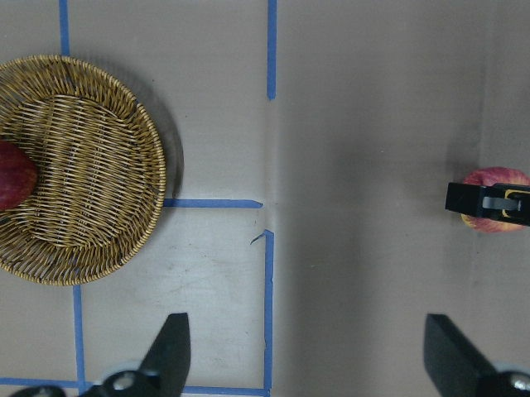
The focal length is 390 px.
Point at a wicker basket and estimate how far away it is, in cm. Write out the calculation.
Pixel: (91, 212)
Opposite edges: (82, 61), (82, 282)
Size in pixels = 282 - 61 = 221 px
Real size ≈ 24.2 cm
Depth = focal length × real size / size in pixels = 390 × 24.2 / 221 = 42.7 cm
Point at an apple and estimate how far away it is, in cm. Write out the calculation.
Pixel: (17, 167)
Opposite edges: (18, 148), (18, 204)
Size in pixels = 204 - 148 = 56 px
Real size ≈ 6.0 cm
Depth = focal length × real size / size in pixels = 390 × 6.0 / 56 = 41.8 cm
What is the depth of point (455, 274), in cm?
46.2
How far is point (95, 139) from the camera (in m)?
0.44
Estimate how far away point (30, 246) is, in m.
0.46
